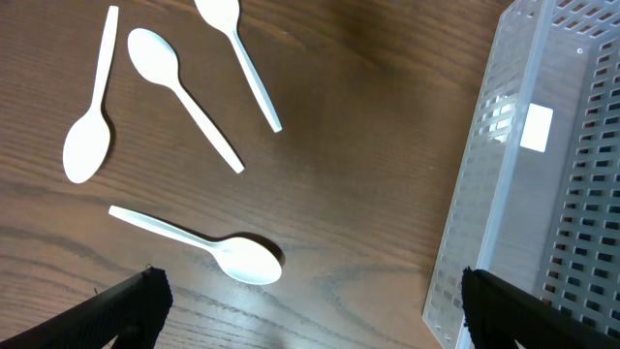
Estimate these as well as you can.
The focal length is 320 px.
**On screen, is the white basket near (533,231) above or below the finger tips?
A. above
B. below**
A

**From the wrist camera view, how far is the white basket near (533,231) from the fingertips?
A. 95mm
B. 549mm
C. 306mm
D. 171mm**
C

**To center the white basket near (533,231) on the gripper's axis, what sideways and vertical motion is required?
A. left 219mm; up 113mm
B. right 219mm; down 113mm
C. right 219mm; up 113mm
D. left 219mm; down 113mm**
B

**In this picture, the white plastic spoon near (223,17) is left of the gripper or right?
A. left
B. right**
A

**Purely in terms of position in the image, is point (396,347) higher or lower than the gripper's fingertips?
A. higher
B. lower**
B

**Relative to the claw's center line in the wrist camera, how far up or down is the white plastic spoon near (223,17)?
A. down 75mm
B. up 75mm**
B

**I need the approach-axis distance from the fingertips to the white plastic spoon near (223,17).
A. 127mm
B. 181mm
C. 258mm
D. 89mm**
C

